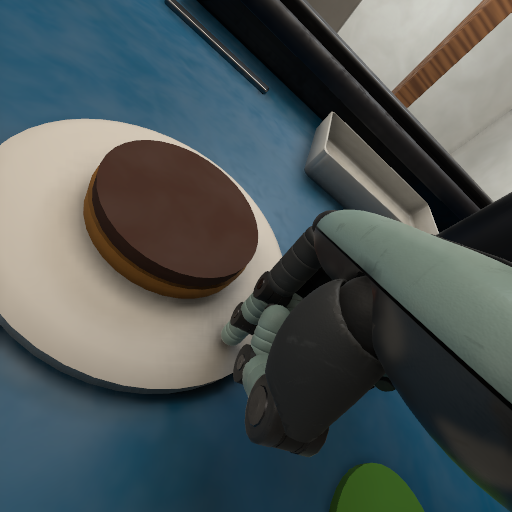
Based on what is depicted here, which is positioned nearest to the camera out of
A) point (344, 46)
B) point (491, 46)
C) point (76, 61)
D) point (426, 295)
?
point (426, 295)

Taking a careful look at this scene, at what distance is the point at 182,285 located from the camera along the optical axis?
0.164 metres

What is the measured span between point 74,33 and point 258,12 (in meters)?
0.332

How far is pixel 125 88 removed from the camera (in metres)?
0.279

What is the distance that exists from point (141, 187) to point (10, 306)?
3.37 inches

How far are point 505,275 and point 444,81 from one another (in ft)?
14.057

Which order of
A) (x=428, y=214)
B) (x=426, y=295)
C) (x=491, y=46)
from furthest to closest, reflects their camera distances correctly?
(x=491, y=46), (x=428, y=214), (x=426, y=295)

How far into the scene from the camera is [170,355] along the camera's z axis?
0.502 ft

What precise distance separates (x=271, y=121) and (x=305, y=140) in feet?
0.253

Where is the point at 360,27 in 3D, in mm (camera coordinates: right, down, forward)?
(1132, -2475, 3138)

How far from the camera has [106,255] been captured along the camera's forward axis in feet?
0.512

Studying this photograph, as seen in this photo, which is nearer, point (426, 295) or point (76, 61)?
point (426, 295)

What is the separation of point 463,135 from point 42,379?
179.84 inches

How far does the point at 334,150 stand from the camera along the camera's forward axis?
0.552 m

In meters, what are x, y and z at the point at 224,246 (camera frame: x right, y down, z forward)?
(-0.020, -0.006, 0.185)

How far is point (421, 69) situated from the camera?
2.223 meters

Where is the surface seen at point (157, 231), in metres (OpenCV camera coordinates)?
(-0.054, -0.014, 0.160)

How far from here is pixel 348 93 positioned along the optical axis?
0.520 metres

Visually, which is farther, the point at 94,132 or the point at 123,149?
the point at 94,132

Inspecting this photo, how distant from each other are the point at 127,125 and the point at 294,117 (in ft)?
1.233

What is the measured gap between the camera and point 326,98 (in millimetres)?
587

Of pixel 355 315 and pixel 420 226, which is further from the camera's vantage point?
pixel 420 226

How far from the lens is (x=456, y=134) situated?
11.647ft
